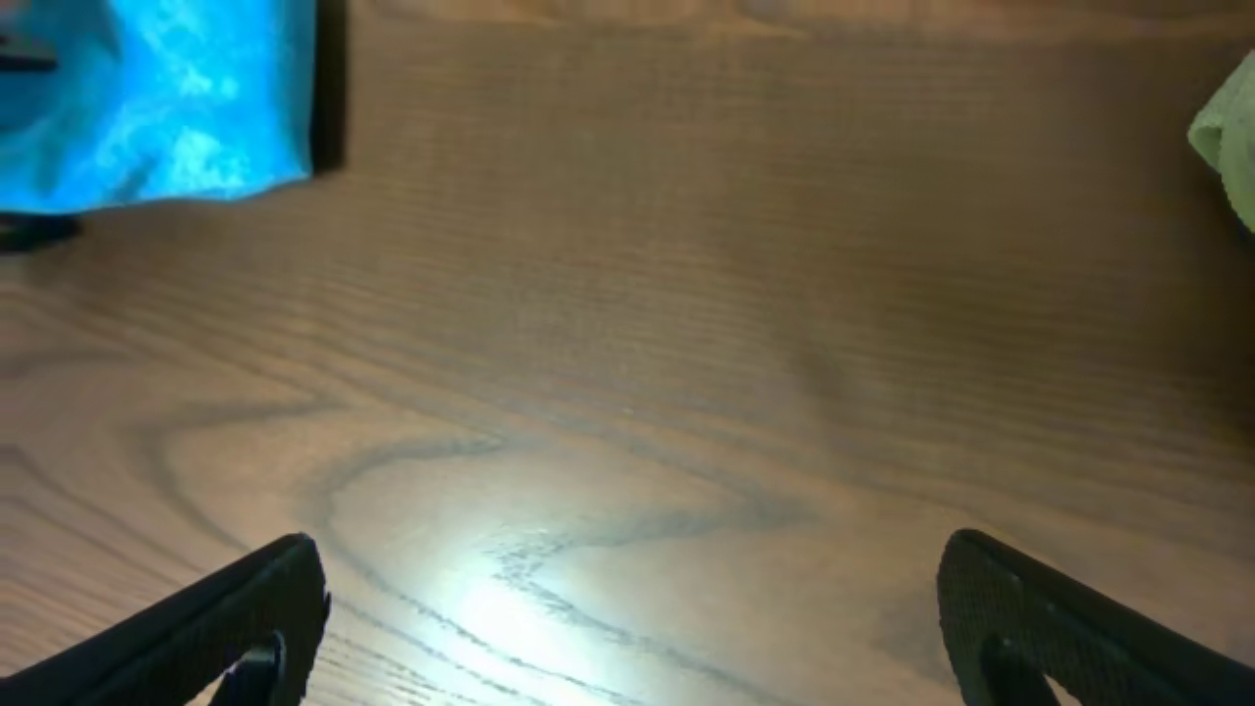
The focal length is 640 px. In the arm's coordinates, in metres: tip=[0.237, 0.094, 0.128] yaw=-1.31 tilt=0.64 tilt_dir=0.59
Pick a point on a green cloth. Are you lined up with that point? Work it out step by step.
Green cloth: at (1222, 130)
Going straight down, the gripper lands at: (713, 513)
Offset right in the image ~ 0.166 m
Offset up in the image ~ 0.125 m
Image right, in the arm's axes = (cos(yaw), sin(yaw)) = (cos(-1.31), sin(-1.31)) = (0.258, -0.966)
Image up, in the arm's axes = (-sin(yaw), cos(yaw)) = (0.966, 0.258)
Move = offset right * image right + offset up * image up = 0.166 * (0.258, -0.966) + 0.125 * (0.966, 0.258) = (0.164, -0.128) m
Target = tip + move = (0.237, 0.094) + (0.164, -0.128) = (0.401, -0.034) m
Length of the move = sqrt(0.164**2 + (-0.128)**2) = 0.208 m
Lined up (within 0.02 m)? 0.208 >= 0.02, so no
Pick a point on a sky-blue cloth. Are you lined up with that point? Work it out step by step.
Sky-blue cloth: at (163, 116)
Going straight down, the gripper lands at: (713, 513)
Offset right in the image ~ -0.230 m
Offset up in the image ~ 0.163 m
Image right, in the arm's axes = (cos(yaw), sin(yaw)) = (cos(-1.31), sin(-1.31)) = (0.258, -0.966)
Image up, in the arm's axes = (-sin(yaw), cos(yaw)) = (0.966, 0.258)
Move = offset right * image right + offset up * image up = -0.230 * (0.258, -0.966) + 0.163 * (0.966, 0.258) = (0.098, 0.264) m
Target = tip + move = (0.237, 0.094) + (0.098, 0.264) = (0.335, 0.358) m
Length of the move = sqrt(0.098**2 + 0.264**2) = 0.282 m
Lined up (within 0.02 m)? 0.282 >= 0.02, so no
